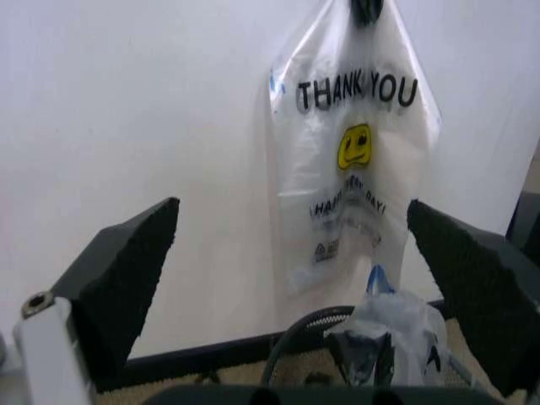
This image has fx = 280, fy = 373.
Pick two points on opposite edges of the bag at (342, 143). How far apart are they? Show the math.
True size: about 22.3 cm
Edge pixels: (274, 148), (435, 138)
Size in pixels = sqrt((435 - 274)^2 + (148 - 138)^2) = 161 px
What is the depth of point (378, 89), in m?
0.424
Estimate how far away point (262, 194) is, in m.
0.493
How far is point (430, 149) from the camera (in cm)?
37.9
